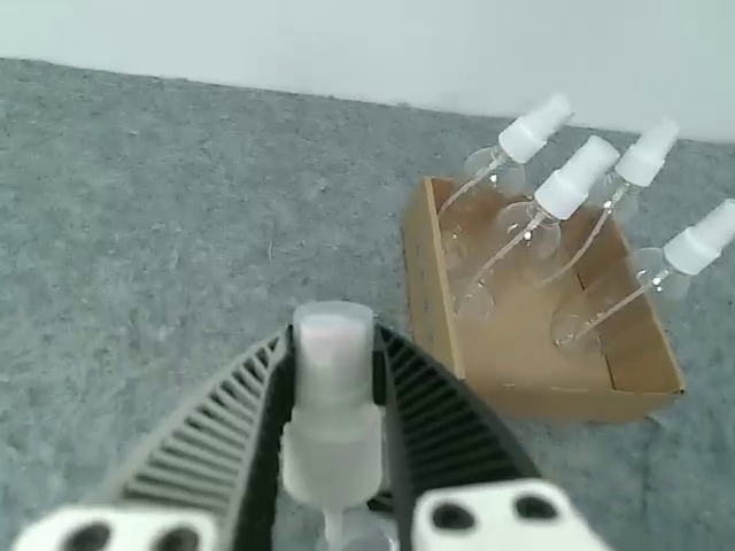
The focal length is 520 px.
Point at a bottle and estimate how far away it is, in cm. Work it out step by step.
Location: (524, 240)
Edge pixels: (505, 208), (559, 247)
Span in the image = √((559 - 505)² + (247 - 208)²) = 67 px
Actual span ≈ 4.9 cm
Distance from the camera = focal length · actual span / span in the image = 520 · 4.9 / 67 = 38.0 cm
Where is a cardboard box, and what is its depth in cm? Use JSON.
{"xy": [507, 356], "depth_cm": 40.7}
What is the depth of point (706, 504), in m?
0.36
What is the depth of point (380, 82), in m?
0.59
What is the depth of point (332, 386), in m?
0.13
